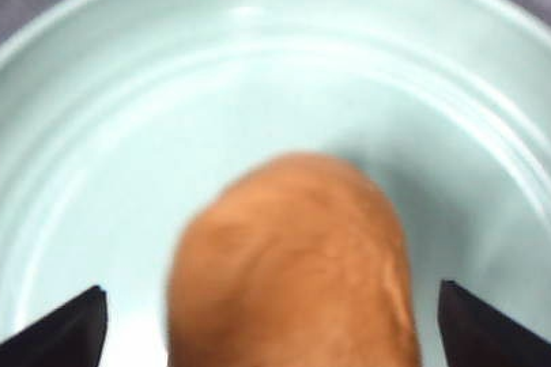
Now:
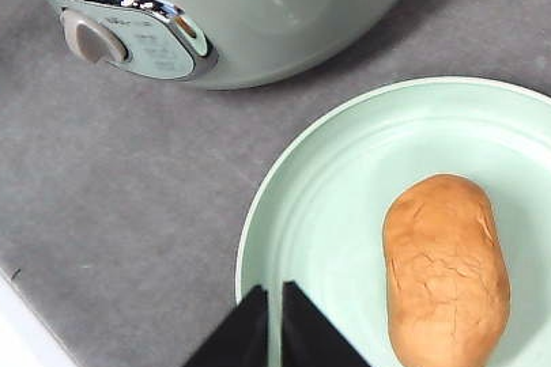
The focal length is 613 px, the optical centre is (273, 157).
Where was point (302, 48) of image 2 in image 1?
out of view
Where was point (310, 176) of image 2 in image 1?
[13, 158]
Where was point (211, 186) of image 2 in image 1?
out of view
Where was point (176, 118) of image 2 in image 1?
out of view
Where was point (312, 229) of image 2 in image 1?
[24, 264]
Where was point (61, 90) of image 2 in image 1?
out of view
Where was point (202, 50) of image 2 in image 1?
out of view
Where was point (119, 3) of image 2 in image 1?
out of view
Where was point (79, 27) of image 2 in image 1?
out of view
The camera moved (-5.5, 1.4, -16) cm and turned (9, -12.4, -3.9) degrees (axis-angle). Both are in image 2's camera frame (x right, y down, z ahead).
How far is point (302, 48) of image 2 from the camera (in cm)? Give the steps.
Match in image 1: out of view, so can't triangulate
Depth ≈ 33.4 cm
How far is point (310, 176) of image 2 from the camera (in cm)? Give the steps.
Match in image 1: (13, 158)
Lens distortion: small
Without the rotation = (13, 158) rotated by (-9, 12.4, 3.9) degrees = (154, 240)
Shift in x = 154 - 310 = -156 px
Pixels from centre = 154 - 273 = -119 px
Depth = (focal length · move right - pixels from centre · move ahead) / shift = (613 · (-5.5) - (-119) · (-16)) / (-156) = (-3371.5 - 1904) / (-156) = -5275.5 / (-156) = 33.8 cm
